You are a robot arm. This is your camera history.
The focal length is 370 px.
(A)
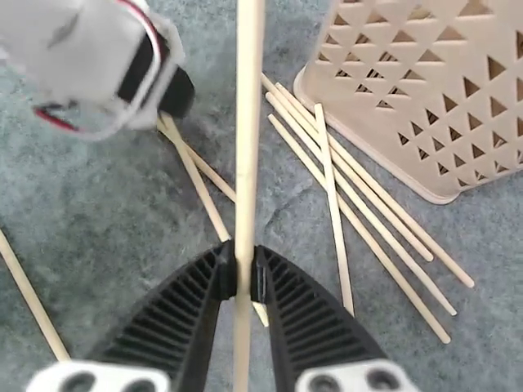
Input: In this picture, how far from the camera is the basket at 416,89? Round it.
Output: 19 centimeters
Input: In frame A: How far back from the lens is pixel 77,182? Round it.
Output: 23 centimeters
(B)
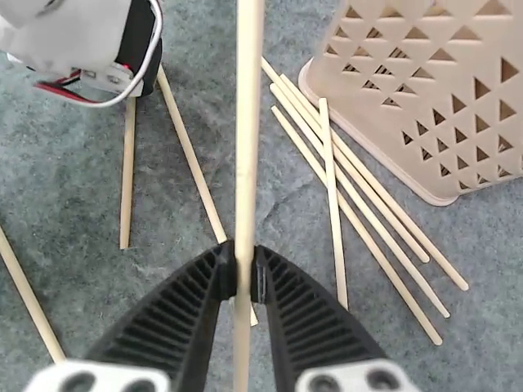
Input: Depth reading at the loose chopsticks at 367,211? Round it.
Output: 25 centimeters
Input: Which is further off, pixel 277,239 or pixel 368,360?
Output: pixel 277,239
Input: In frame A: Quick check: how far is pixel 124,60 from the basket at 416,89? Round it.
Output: 14 centimeters
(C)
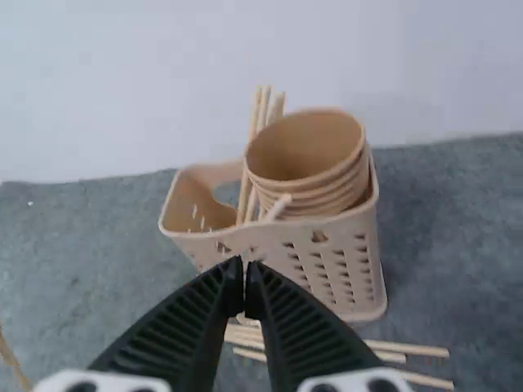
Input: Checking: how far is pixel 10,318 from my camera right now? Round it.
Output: 45 centimeters
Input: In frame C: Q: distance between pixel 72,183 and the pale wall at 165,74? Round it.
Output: 28 centimeters
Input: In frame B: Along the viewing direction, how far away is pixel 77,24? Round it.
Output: 15 centimeters
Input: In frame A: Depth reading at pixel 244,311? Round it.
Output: 13 centimeters
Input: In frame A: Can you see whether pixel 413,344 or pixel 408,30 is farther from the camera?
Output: pixel 413,344
